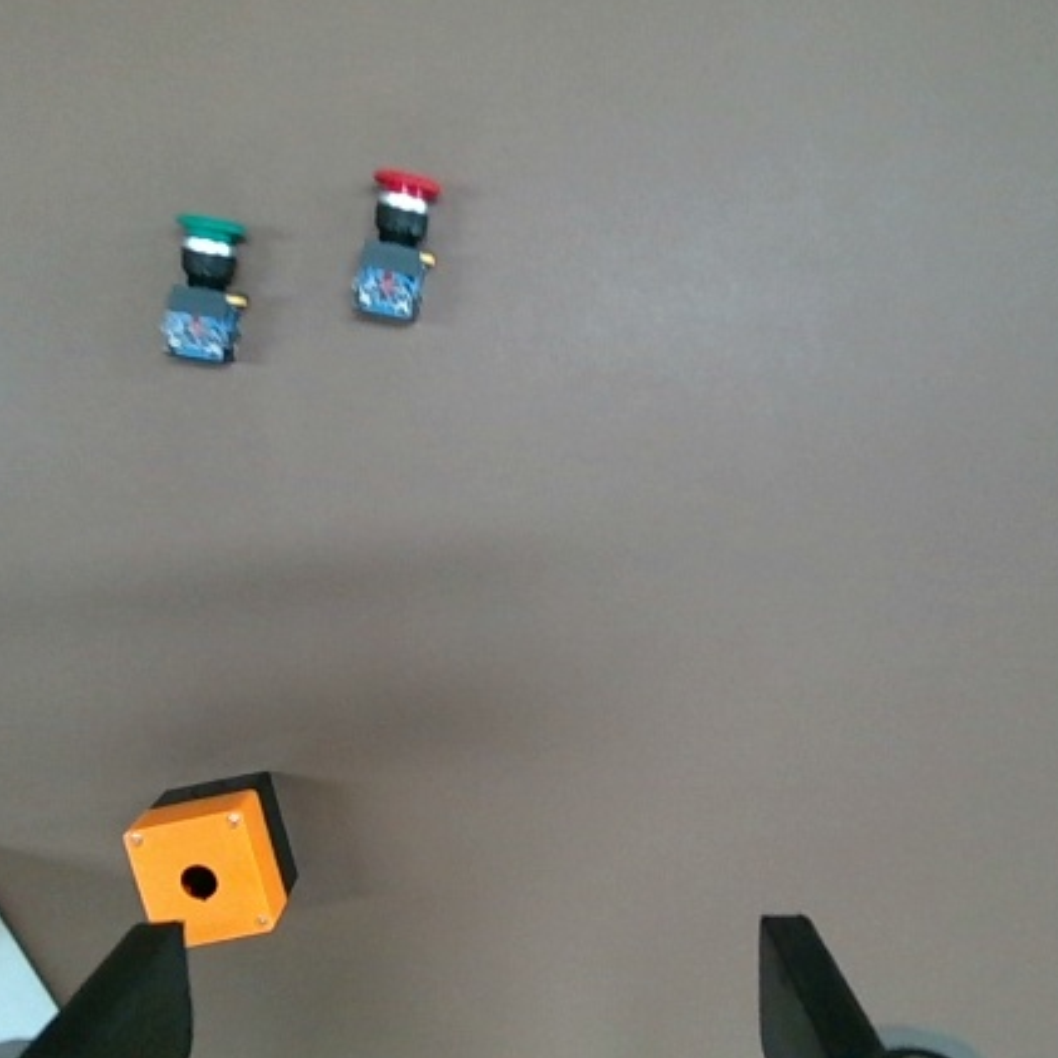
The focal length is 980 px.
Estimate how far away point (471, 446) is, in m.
0.59
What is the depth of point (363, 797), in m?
0.62
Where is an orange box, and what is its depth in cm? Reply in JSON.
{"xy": [212, 855], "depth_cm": 56.5}
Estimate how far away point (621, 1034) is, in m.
0.66
